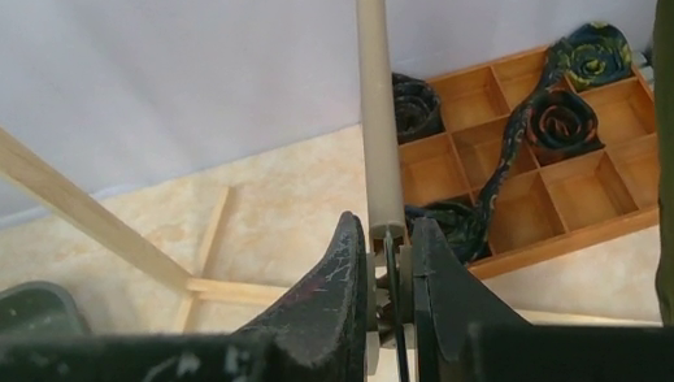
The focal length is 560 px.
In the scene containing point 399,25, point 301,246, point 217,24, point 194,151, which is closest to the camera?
point 217,24

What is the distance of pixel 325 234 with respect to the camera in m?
0.698

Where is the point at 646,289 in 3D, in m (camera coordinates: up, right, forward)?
(-0.109, 0.337, 0.580)

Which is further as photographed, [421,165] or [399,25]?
[421,165]

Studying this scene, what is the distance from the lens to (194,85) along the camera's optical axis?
0.656 metres

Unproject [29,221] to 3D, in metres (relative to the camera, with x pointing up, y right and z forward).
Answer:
(-0.038, -0.398, 0.798)

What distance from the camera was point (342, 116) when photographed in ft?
2.459

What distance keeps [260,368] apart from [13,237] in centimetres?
86.1

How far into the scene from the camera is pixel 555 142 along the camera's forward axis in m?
0.618

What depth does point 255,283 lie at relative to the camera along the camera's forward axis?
0.686 m

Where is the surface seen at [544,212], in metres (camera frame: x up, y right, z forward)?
(-0.026, 0.242, 0.630)

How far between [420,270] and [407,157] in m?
0.593

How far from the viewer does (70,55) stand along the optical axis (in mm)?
593

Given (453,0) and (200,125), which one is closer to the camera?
(453,0)

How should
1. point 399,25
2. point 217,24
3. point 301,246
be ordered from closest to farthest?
point 217,24, point 399,25, point 301,246

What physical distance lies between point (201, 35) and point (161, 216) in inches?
10.41

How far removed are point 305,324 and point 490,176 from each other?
60.7cm

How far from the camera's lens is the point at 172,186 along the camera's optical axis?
0.779 metres

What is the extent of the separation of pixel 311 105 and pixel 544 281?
35.5cm

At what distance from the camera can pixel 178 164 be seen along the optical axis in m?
0.771

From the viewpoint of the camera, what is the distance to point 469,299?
0.088 m

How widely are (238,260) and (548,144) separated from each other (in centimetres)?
39.3
